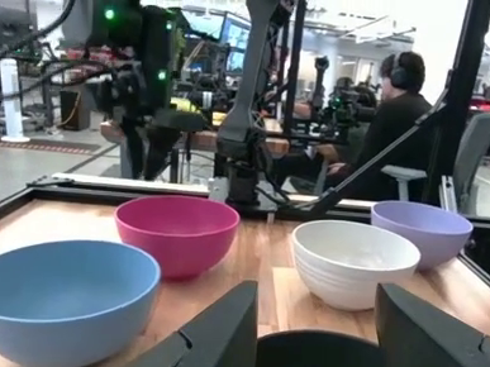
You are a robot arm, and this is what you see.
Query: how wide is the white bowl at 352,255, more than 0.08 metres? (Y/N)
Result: Y
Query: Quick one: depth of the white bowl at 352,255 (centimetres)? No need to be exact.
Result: 55 centimetres
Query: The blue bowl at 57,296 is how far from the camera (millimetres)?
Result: 390 millimetres
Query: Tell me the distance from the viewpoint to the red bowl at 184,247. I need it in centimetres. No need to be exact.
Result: 45 centimetres
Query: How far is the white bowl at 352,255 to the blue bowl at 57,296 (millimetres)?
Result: 350 millimetres
